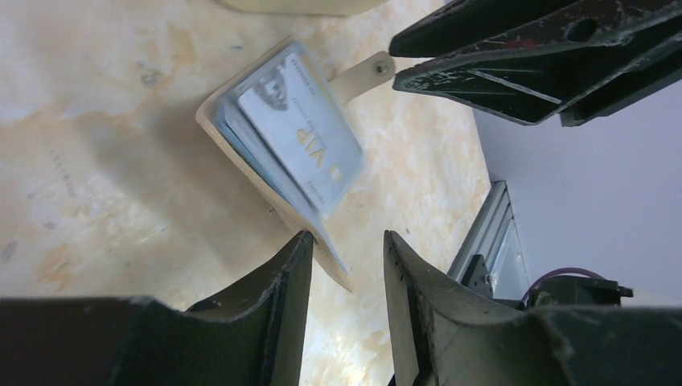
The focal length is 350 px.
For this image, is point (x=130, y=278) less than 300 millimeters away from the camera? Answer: Yes
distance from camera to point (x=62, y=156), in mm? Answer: About 130 millimeters
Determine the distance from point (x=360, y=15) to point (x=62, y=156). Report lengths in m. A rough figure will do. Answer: About 0.26 meters
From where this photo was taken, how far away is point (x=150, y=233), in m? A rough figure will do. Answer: About 0.15 meters
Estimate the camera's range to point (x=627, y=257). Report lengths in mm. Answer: About 572 millimeters
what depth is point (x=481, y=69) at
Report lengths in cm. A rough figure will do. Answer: About 16 centimeters
